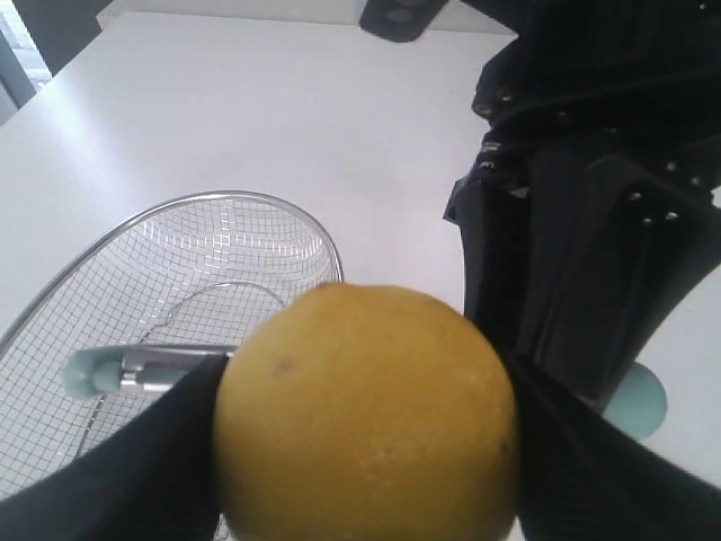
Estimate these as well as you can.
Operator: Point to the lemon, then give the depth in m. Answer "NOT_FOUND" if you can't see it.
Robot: (366, 411), 0.08 metres
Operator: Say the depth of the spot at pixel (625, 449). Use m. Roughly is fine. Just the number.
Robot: 0.08
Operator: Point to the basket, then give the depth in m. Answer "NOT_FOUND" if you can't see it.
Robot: (170, 283), 0.43 metres
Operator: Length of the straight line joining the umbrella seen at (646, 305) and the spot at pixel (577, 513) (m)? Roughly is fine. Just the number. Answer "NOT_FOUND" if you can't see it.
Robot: NOT_FOUND
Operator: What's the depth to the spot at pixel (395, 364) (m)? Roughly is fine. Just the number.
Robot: 0.09
